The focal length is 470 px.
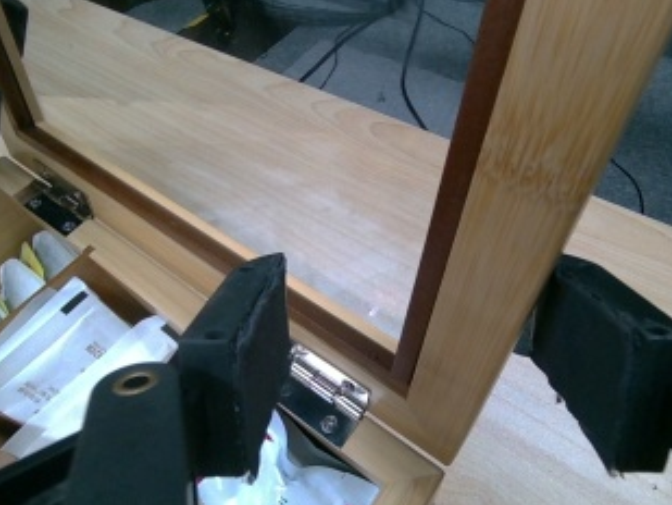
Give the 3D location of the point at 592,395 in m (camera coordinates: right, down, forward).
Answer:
(0.042, 0.023, 0.074)

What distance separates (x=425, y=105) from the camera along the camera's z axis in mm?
1290

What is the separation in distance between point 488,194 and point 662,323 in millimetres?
31

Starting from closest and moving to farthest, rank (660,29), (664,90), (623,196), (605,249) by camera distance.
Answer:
(660,29) → (605,249) → (623,196) → (664,90)

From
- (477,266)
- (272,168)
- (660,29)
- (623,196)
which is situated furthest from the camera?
(623,196)

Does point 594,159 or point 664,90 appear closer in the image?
point 594,159

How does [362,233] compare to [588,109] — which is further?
[362,233]

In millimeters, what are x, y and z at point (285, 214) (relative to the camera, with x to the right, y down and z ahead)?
(-28, -22, 279)

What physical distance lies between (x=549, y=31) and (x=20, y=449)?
0.666 feet

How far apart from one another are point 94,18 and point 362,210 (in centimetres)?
32.9

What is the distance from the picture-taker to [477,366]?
104 millimetres

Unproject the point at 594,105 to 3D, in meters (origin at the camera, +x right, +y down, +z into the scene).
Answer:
(0.038, -0.021, 0.066)

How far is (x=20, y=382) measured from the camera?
6.90 inches

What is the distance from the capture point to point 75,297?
182mm

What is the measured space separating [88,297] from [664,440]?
7.27 inches

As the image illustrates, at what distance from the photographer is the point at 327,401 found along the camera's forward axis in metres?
0.14

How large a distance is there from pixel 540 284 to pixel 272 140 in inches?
10.46

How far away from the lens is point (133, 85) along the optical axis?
1.206 ft

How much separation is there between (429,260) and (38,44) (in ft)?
1.48

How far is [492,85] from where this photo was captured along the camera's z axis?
7.3 centimetres

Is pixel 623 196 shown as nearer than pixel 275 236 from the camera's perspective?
No

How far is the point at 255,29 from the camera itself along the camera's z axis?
160.1cm

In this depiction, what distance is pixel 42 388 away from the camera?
0.587 feet
